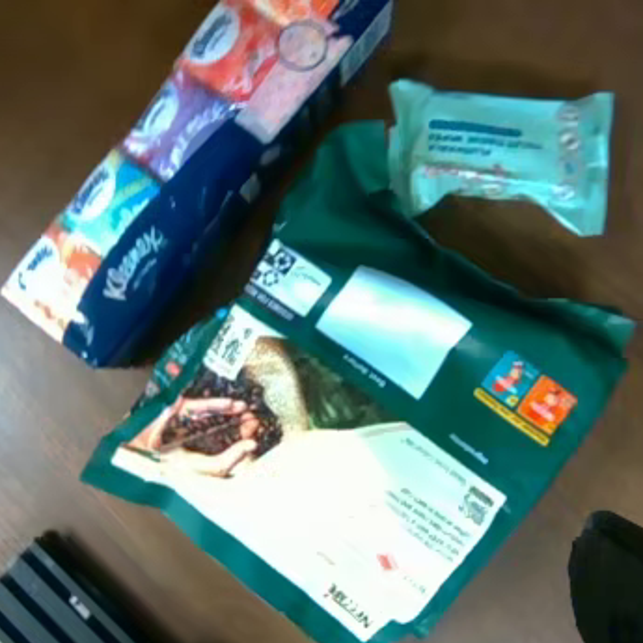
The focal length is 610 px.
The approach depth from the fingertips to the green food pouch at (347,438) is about 16.0 centimetres.
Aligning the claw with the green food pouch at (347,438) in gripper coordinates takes 3.1 centimetres right and 9.3 centimetres down.
